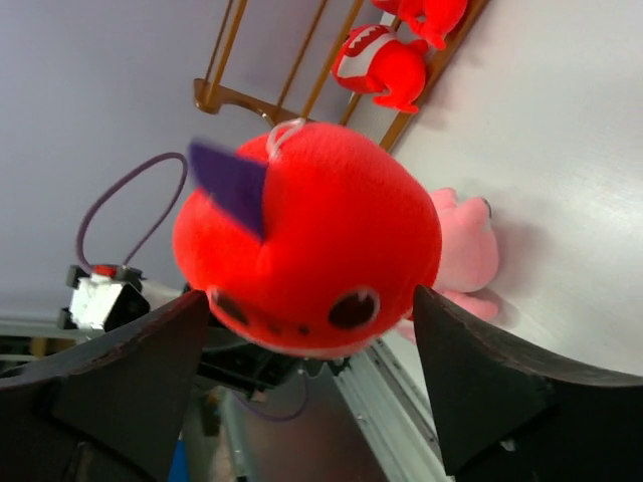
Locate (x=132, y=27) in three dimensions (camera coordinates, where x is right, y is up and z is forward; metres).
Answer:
(-0.320, 0.362, 0.656)

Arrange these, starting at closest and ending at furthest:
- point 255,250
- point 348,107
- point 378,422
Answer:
point 255,250
point 378,422
point 348,107

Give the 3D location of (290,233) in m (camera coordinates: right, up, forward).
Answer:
(-0.011, 0.004, 0.139)

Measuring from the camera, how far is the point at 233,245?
144mm

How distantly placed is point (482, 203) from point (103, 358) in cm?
38.5

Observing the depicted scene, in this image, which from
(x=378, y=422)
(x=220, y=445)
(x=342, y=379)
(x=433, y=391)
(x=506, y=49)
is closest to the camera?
(x=433, y=391)

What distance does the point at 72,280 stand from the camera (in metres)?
0.549

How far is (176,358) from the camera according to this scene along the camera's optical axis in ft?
0.370

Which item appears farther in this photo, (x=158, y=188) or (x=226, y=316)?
(x=158, y=188)

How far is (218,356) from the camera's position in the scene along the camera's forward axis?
30.8 centimetres

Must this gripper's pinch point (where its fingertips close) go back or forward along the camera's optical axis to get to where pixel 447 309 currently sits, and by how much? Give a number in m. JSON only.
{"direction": "back", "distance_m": 0.036}

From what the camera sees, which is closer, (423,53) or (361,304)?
(361,304)

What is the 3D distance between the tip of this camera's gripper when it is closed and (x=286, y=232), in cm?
2.6

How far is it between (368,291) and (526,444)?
8.8cm

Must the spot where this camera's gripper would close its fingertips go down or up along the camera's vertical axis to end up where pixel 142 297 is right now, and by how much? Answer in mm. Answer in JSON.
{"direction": "down", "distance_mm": 24}

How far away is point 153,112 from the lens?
28.72 inches

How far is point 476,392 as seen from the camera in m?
0.084

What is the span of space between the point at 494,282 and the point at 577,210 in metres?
0.114

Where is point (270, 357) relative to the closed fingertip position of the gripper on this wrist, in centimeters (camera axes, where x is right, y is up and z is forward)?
(-3.6, -7.1, 16.4)

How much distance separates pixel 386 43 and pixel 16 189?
68.6 cm

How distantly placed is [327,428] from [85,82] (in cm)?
72.2

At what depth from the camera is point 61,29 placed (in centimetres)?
62.4

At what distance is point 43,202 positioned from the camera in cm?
73.5

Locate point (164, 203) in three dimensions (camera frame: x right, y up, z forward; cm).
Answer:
(-32.9, 8.4, 81.7)

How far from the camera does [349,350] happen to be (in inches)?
6.49

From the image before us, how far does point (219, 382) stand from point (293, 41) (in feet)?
1.960

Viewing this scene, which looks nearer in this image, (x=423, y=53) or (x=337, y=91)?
(x=423, y=53)
